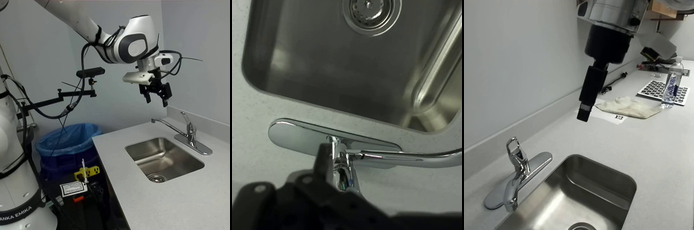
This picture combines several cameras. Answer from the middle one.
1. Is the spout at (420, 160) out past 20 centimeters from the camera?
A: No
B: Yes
B
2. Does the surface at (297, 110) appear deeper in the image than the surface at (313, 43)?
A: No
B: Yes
A
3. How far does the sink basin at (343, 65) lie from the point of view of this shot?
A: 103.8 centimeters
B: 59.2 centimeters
B
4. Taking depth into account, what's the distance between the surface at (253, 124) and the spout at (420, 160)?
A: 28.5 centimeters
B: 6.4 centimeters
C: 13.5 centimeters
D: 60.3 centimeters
A
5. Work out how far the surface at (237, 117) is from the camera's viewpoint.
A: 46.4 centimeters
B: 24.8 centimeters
A
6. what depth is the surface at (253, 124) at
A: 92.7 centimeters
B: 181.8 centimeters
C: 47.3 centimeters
C
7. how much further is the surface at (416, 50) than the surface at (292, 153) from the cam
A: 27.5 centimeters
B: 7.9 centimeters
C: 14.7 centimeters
B
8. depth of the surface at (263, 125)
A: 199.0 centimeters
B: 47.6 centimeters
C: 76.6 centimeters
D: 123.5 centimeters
B
